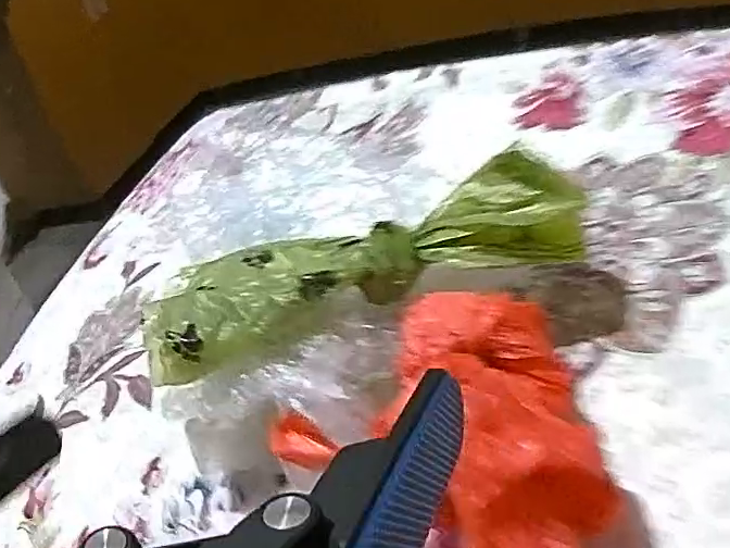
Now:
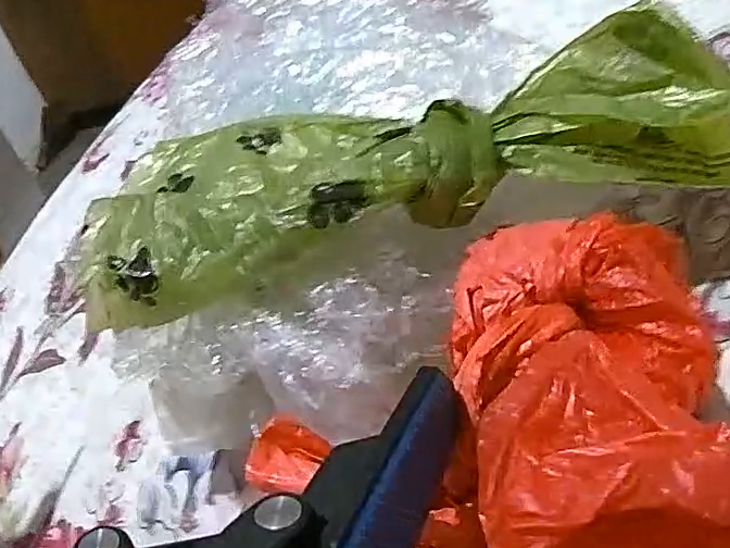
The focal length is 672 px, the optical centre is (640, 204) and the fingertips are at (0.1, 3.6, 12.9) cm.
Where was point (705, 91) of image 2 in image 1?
[562, 203]
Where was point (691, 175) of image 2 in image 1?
[550, 259]
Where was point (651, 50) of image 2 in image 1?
[523, 179]
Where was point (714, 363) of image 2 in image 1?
[572, 394]
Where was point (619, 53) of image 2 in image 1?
[501, 183]
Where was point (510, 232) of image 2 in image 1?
[433, 298]
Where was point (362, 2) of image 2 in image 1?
[319, 147]
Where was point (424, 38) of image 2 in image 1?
[367, 176]
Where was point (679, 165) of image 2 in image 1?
[541, 254]
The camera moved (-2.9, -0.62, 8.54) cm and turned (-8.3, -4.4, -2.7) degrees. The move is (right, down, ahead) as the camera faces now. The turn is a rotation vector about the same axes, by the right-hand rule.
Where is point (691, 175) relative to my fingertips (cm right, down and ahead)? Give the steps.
Same point in image 1: (550, 259)
Lens distortion: small
With the camera's turn undone = (550, 259) rotated by (8.3, 4.4, 2.7) degrees = (602, 158)
Parallax in x = 602 - 691 = -89 px
Pixels from centre = 602 - 640 = -38 px
Depth = (focal length · move right - pixels from centre · move ahead) / parallax = (672 · (-2.9) - (-38) · 8.54) / (-89) = (-1948.8 - (-324.52)) / (-89) = -1624.28 / (-89) = 18.3 cm
Right of the camera = (x - centre x) · depth / focal length = (691 - 640) · 18.3 / 672 = 1.4 cm
Down from the camera = (y - centre y) · depth / focal length = (175 - 204) · 18.3 / 672 = -0.8 cm
Offset = (right, down, depth) - fingertips = (1.4, -0.8, 18.3) - (0.1, 3.6, 12.9) = (1.3, -4.4, 5.4) cm
Would the fingertips close on that exact spot? no
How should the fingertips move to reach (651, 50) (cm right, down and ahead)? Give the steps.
Same point in image 1: (523, 179)
Lens distortion: small
With the camera's turn undone = (523, 179) rotated by (8.3, 4.4, 2.7) degrees = (578, 77)
Parallax in x = 578 - 651 = -73 px
Pixels from centre = 578 - 640 = -62 px
Depth = (focal length · move right - pixels from centre · move ahead) / parallax = (672 · (-2.9) - (-62) · 8.54) / (-73) = (-1948.8 - (-529.48)) / (-73) = -1419.32 / (-73) = 19.4 cm
Right of the camera = (x - centre x) · depth / focal length = (651 - 640) · 19.4 / 672 = 0.3 cm
Down from the camera = (y - centre y) · depth / focal length = (50 - 204) · 19.4 / 672 = -4.4 cm
Offset = (right, down, depth) - fingertips = (0.3, -4.4, 19.4) - (0.1, 3.6, 12.9) = (0.2, -8.0, 6.5) cm
Would the fingertips close on that exact spot? no
